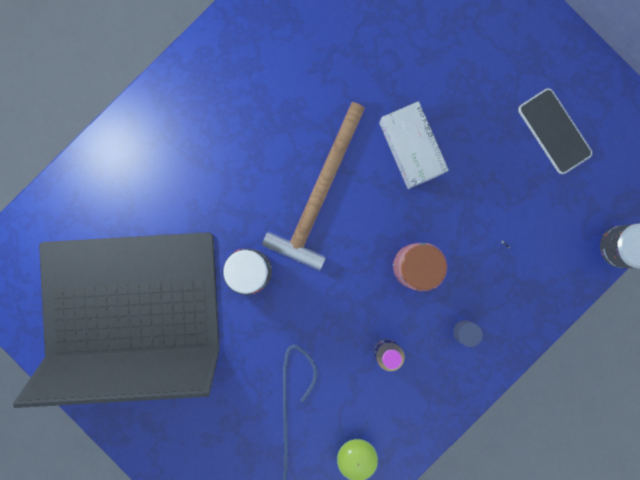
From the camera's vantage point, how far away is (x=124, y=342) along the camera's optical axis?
163.9cm

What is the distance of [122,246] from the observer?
5.390ft

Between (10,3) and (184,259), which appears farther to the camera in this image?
(10,3)

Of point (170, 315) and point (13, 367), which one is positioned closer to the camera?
point (170, 315)

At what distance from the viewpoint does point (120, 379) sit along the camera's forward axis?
152.7 cm

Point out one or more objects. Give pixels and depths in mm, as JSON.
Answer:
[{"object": "phone", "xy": [555, 131], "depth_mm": 1649}, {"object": "hammer", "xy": [317, 198], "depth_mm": 1630}]

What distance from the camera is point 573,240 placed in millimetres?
1654

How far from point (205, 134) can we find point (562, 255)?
66.3cm

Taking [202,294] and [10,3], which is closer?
[202,294]

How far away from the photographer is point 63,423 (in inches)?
90.61

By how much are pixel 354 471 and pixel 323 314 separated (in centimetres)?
27.3

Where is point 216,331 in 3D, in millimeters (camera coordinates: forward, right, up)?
(1640, -180, -159)

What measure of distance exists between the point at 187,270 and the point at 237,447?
1.057ft

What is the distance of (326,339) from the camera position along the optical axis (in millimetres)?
1652

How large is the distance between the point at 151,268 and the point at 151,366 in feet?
0.580

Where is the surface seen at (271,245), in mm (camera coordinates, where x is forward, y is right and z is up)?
(1630, -84, -10)

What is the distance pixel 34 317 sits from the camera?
1.653 meters

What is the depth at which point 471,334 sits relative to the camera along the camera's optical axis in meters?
1.588
